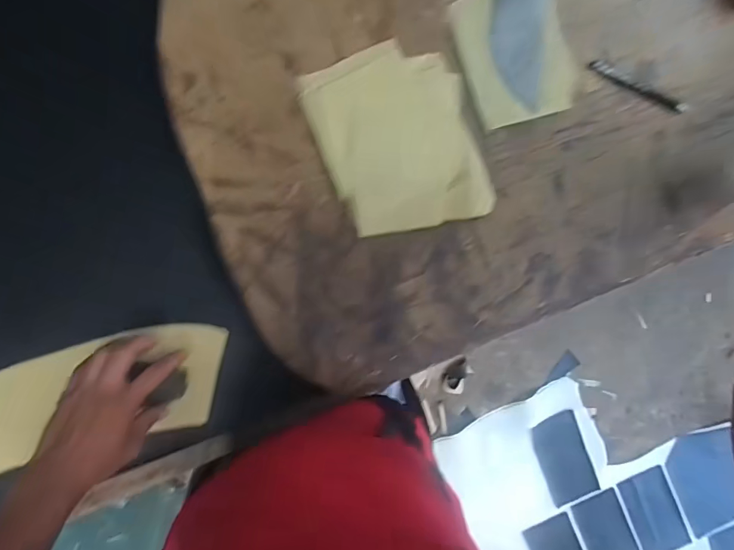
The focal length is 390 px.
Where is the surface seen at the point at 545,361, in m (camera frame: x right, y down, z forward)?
(0.654, 0.315, 1.444)

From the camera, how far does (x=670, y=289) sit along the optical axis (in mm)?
1300

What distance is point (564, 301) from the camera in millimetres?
511

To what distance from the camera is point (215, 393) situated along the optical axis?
0.482 meters

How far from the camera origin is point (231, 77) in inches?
18.32

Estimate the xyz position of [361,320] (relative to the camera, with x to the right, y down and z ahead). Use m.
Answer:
(-0.007, 0.056, 0.492)

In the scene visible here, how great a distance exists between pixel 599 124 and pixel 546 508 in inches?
56.47

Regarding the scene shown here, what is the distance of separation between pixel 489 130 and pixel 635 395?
1.365 m

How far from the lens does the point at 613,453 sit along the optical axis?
1421 mm

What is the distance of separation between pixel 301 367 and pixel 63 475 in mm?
240

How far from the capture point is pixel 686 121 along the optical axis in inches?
19.59

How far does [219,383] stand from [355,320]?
182 millimetres

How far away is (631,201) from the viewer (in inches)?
19.61

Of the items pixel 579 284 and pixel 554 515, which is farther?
pixel 554 515

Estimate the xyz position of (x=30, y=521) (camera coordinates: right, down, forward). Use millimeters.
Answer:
(-285, 208, 334)

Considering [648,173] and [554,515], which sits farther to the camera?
[554,515]

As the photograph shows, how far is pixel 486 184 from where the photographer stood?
0.491m

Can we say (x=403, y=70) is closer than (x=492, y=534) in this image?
Yes

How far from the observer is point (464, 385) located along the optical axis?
1389mm

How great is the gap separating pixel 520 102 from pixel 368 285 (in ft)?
0.961

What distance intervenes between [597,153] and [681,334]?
117.1 cm
